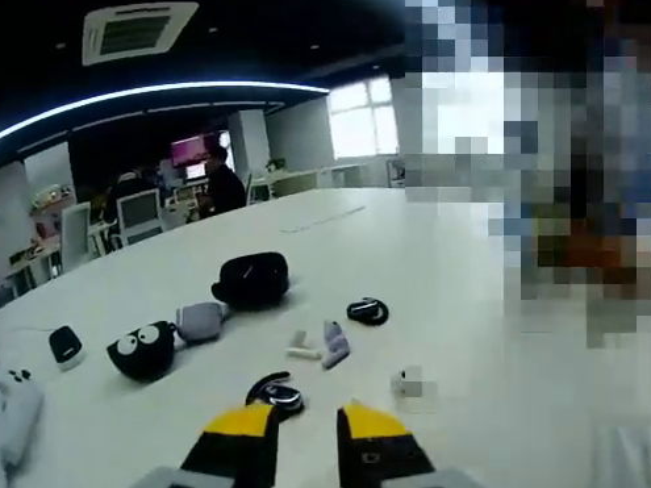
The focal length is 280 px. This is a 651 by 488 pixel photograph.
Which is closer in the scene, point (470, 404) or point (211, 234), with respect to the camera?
point (470, 404)

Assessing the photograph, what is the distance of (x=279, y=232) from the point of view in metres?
0.659

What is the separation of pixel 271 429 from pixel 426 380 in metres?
0.137

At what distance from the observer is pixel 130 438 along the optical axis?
129mm

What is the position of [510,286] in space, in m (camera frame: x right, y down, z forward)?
(0.232, 0.045, 0.287)

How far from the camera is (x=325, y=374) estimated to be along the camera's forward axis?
0.654 feet

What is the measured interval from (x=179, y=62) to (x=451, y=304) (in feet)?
12.703

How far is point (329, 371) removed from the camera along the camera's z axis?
20.3cm

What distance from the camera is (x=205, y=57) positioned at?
2.737 meters

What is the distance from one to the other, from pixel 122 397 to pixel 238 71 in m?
4.525

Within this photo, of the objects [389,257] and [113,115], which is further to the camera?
[113,115]

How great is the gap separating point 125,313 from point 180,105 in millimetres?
5305

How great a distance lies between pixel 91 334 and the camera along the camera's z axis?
27.0 centimetres

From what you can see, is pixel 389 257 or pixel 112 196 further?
pixel 112 196

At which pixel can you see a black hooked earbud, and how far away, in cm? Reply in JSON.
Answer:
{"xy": [276, 393], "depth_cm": 16.7}

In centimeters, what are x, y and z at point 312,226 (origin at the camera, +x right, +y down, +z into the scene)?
(-3.1, -4.1, 66.1)

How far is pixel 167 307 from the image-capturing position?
338 mm

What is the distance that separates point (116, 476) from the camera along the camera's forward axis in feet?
0.307
